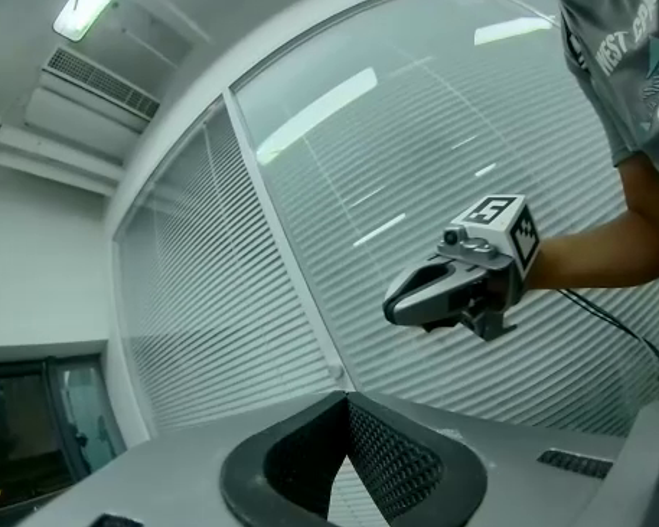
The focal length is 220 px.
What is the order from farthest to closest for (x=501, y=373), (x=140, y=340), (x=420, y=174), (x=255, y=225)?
(x=140, y=340)
(x=255, y=225)
(x=420, y=174)
(x=501, y=373)

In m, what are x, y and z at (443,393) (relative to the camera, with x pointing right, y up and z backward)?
(0.232, -0.263, -0.364)

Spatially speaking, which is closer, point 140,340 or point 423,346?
point 423,346

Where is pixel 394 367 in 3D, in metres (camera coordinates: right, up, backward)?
(0.137, -0.220, -0.415)

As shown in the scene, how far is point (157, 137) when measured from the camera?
108.8 centimetres

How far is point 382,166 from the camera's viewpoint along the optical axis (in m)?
0.51

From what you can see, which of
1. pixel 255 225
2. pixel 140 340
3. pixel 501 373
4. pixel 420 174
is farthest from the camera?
pixel 140 340

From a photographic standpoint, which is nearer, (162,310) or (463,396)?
(463,396)

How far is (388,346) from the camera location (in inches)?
16.92

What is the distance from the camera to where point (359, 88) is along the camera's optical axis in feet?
1.91

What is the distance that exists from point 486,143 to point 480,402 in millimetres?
581

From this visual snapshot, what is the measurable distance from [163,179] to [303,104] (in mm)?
829

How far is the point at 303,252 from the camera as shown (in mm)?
548

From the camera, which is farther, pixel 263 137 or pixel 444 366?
pixel 263 137

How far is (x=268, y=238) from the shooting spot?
0.60 metres

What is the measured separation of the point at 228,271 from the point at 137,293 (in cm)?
74.1

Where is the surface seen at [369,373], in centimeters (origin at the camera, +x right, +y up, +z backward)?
(8.8, -24.0, -43.2)

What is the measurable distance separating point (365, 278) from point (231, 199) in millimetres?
527

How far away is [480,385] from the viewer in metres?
0.34

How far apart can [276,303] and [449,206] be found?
478 mm

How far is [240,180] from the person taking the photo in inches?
27.18

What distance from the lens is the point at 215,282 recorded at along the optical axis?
26.31 inches

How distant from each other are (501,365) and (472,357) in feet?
0.20
